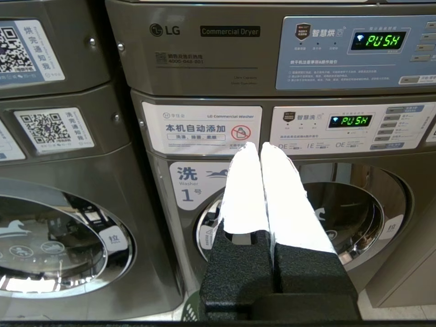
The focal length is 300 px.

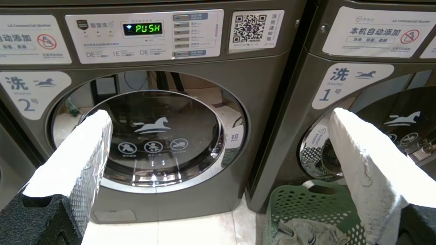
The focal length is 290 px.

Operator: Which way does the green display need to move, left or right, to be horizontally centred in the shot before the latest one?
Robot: left
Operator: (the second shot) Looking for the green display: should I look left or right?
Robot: left
